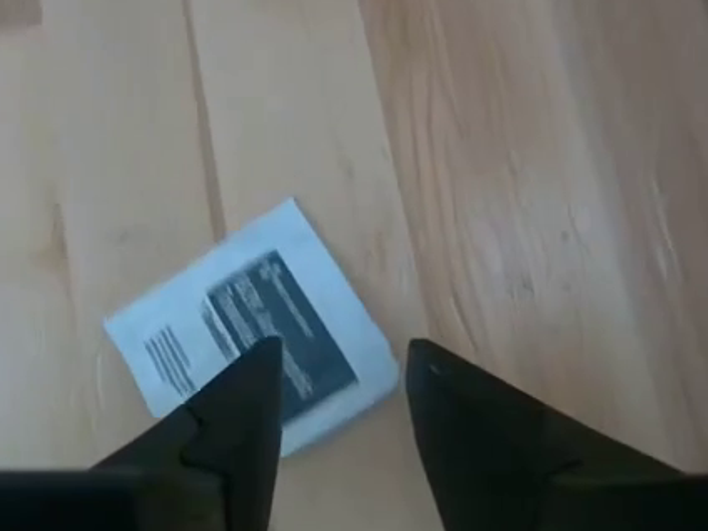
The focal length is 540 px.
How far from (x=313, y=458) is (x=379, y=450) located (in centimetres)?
1.5

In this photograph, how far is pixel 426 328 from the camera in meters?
0.123

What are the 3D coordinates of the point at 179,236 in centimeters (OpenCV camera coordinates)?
(-4.3, -0.7, 13.0)

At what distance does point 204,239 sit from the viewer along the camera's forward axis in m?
0.130

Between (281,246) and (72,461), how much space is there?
0.073 metres

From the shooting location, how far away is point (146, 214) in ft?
0.432

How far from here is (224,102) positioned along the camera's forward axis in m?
0.134

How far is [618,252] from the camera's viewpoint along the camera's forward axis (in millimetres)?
122

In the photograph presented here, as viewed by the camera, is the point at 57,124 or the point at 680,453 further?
the point at 57,124

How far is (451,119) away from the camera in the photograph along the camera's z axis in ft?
0.424

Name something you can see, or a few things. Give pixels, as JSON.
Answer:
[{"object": "packet", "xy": [257, 331]}]

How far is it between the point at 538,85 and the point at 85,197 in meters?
0.113

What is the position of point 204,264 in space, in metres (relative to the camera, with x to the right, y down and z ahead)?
(-0.036, 0.000, 0.128)

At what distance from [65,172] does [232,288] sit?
5.6 centimetres

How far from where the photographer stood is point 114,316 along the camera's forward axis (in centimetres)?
12.9

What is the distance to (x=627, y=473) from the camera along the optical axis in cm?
6.1
